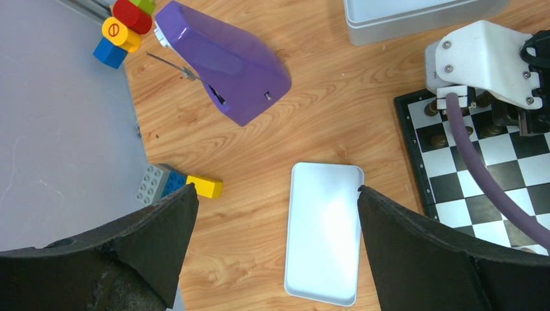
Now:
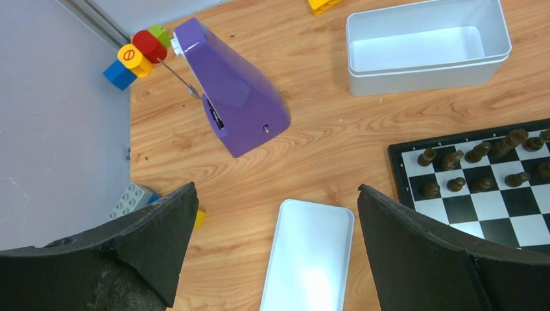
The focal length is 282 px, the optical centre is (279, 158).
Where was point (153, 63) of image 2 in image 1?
[140, 35]
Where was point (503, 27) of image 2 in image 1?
out of view
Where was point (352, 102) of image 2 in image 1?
[353, 53]
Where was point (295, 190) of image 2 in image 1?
[305, 152]
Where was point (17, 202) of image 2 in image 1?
[54, 201]
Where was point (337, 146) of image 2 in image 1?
[341, 103]
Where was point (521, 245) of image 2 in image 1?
[527, 184]
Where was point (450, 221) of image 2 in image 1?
[458, 170]
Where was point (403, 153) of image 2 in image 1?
[409, 105]
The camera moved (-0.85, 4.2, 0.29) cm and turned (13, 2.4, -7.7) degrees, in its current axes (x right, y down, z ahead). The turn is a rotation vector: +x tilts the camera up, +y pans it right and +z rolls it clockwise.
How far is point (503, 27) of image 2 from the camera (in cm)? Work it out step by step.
Match in image 1: out of view, so can't triangulate
Estimated depth ≈ 33.9 cm
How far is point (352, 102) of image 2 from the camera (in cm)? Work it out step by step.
Match in image 1: (353, 53)
Lens distortion: small
Without the rotation = (353, 53) rotated by (-13, -2.4, 7.7) degrees = (345, 131)
Disparity in y = 131 - 102 = 29 px
Pixels from centre = 131 - 158 = -27 px
Depth = (focal length · move down - pixels from centre · move ahead) / disparity = (282 · 4.2 - (-27) · 0.29) / 29 = (1184.4 - (-7.83)) / 29 = 1192.23 / 29 = 41.1 cm
